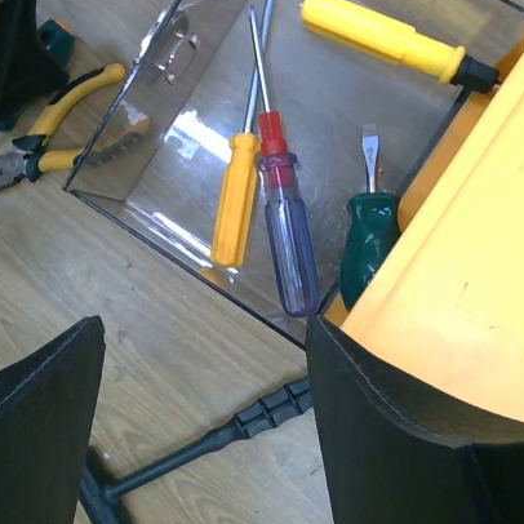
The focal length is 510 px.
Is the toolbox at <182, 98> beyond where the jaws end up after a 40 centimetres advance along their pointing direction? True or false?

false

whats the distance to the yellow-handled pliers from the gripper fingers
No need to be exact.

26 centimetres.

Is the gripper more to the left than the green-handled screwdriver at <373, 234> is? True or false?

true

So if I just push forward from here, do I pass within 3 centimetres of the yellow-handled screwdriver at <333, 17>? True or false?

false

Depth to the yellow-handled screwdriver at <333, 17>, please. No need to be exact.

The camera is 25 centimetres from the yellow-handled screwdriver at <333, 17>.

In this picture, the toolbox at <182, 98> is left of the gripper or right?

Left.

